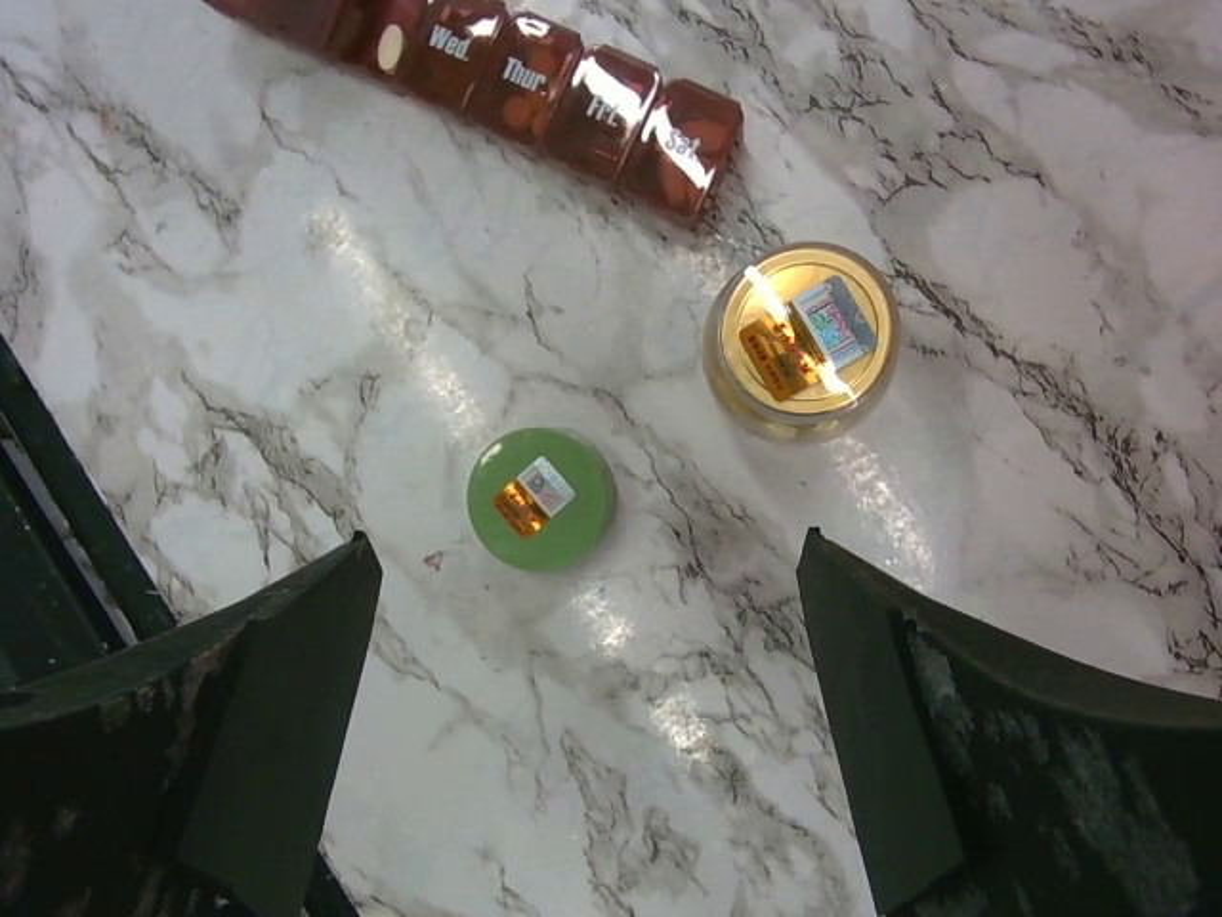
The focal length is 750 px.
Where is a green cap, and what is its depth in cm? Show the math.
Position in the image: (554, 469)
Edge pixels: (468, 499), (615, 499)
Size in pixels = 615 - 468 = 147 px
Physical size ≈ 5.1 cm
Distance = focal length * physical size / size in pixels = 750 * 5.1 / 147 = 26.0 cm
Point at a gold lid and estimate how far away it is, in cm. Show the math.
Position in the image: (766, 291)
Edge pixels: (723, 359), (894, 302)
Size in pixels = sqrt((894 - 723)^2 + (359 - 302)^2) = 180 px
Physical size ≈ 3.8 cm
Distance = focal length * physical size / size in pixels = 750 * 3.8 / 180 = 15.8 cm
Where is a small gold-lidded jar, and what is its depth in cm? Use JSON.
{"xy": [804, 325], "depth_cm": 16.1}
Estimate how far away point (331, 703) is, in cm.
12.5
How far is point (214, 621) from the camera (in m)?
0.103
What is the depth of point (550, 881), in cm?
27.9
